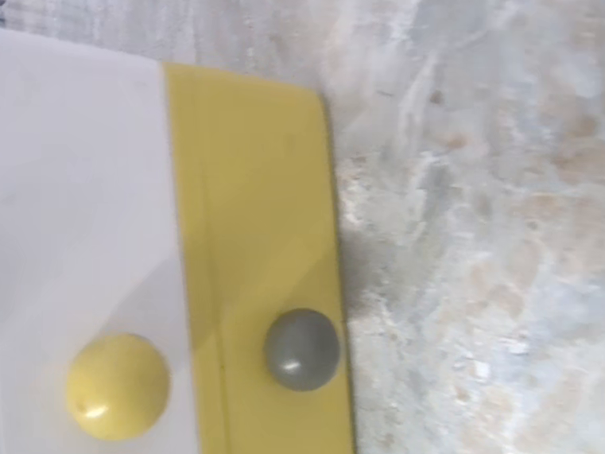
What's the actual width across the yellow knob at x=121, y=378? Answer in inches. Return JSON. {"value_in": 1.1}
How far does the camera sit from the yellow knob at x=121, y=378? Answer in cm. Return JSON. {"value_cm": 15.4}
